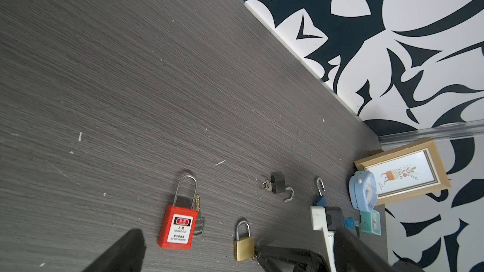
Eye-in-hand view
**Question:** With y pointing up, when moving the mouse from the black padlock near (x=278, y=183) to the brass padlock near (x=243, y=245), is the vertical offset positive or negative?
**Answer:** negative

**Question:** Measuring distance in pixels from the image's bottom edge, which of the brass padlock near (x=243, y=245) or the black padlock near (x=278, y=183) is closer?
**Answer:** the brass padlock

